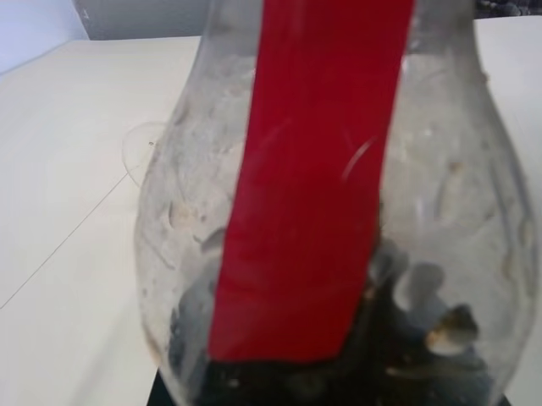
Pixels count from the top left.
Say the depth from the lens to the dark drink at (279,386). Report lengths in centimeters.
Looks like 6.0 centimeters.

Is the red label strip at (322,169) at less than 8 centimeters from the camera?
nope

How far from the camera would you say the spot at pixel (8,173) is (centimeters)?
I'd say 32.1 centimeters.

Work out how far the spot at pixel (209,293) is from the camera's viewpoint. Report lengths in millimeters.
It's roughly 103 millimeters from the lens.

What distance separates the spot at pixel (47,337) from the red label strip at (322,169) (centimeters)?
Close to 17.6 centimeters.

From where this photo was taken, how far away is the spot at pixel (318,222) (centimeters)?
11.9 centimeters, roughly.

